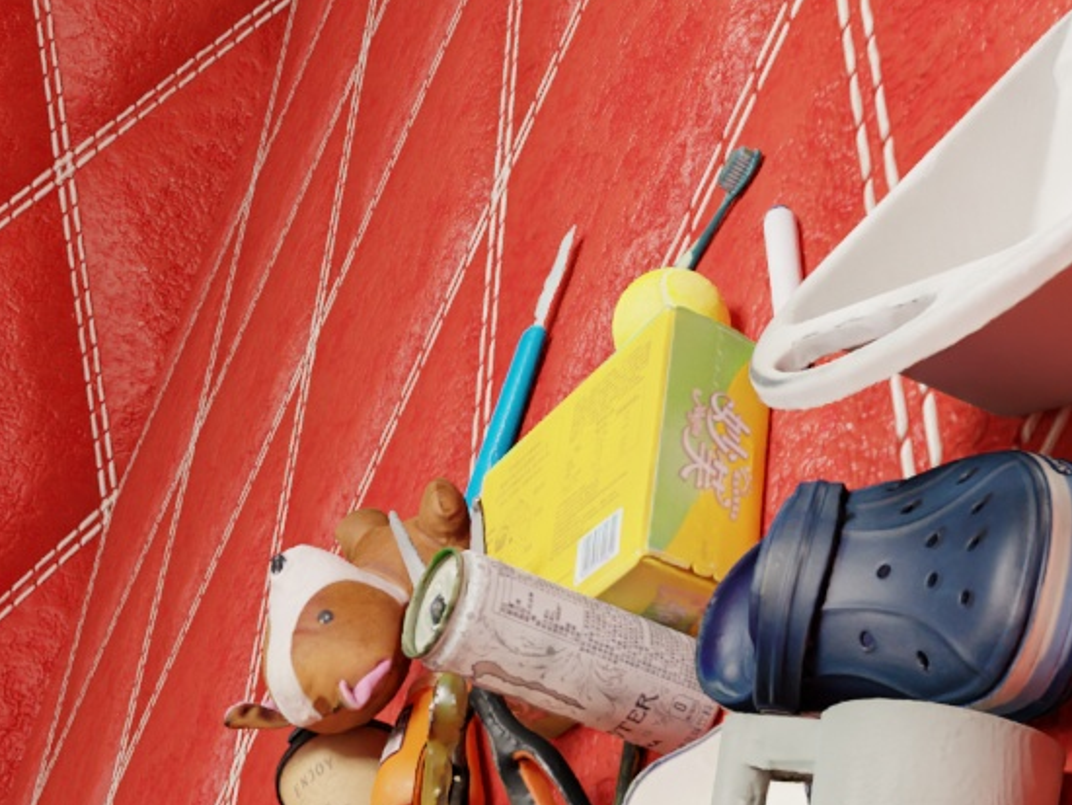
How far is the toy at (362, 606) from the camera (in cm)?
112.0
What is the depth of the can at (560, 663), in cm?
83.8
